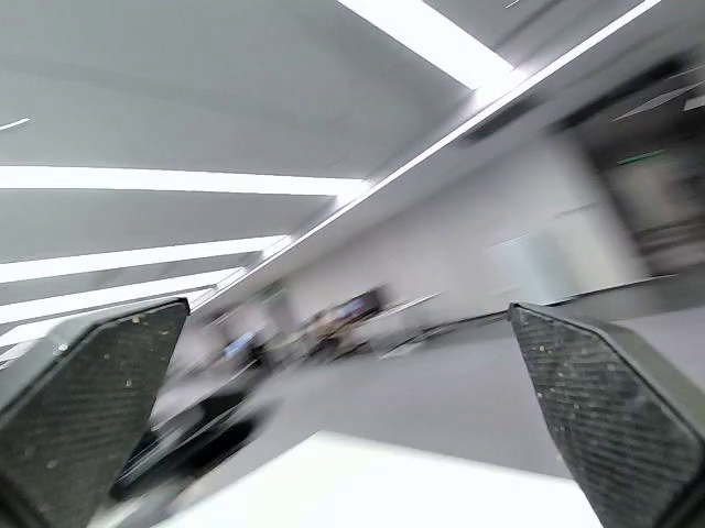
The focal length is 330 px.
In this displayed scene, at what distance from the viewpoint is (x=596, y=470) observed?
0.225 feet

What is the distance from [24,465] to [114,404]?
0.019m

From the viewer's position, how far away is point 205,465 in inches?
7.88

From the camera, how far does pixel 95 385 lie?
0.069 m

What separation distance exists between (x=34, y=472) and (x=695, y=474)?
0.112 m

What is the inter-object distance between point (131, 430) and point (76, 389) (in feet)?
0.063

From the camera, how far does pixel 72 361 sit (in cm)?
6.5

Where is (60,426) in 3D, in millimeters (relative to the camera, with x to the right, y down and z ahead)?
(-55, 27, 63)

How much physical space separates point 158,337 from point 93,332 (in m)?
0.016

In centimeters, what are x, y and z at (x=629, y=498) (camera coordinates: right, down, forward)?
(5.3, 4.0, 6.2)

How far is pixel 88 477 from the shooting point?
0.069 meters

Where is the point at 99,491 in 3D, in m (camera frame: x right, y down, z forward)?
(-0.055, 0.045, 0.072)

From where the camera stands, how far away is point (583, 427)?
0.072 m

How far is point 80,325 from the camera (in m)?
0.069

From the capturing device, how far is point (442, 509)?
438 millimetres

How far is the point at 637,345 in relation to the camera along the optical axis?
64 millimetres
